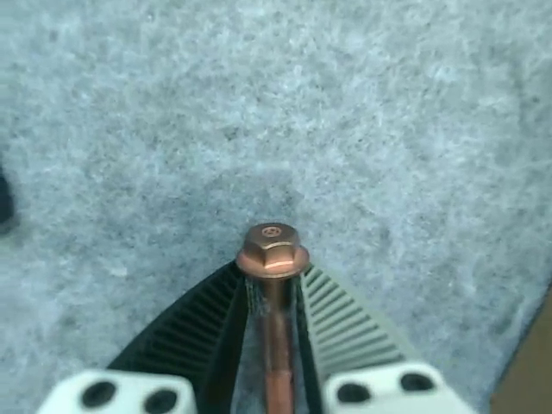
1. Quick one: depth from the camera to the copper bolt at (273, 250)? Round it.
4 in.
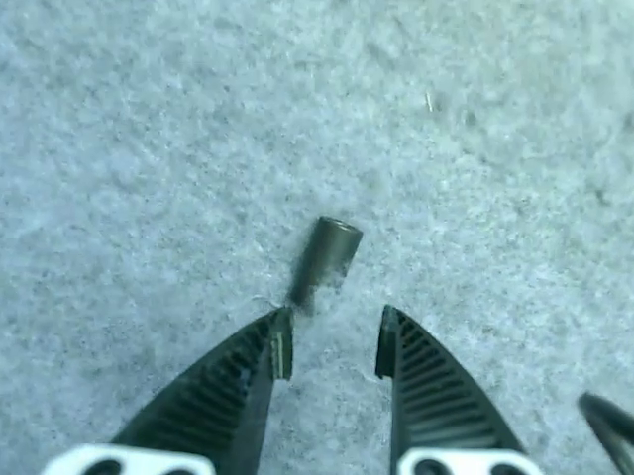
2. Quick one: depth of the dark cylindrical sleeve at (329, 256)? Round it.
7 in.
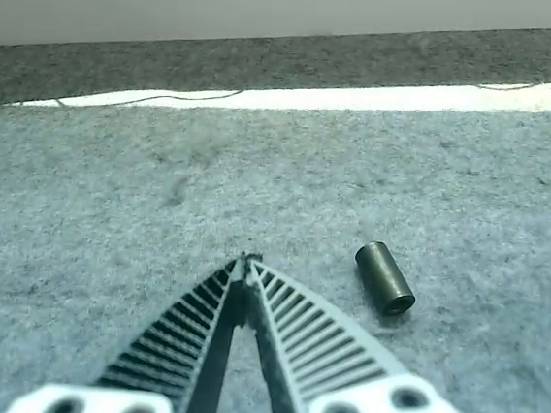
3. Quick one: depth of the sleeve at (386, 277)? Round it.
9 in.
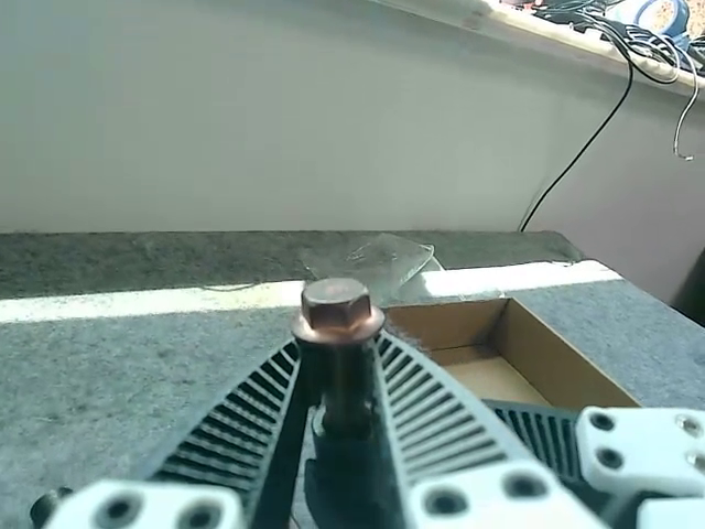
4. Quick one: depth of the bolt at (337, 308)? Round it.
5 in.
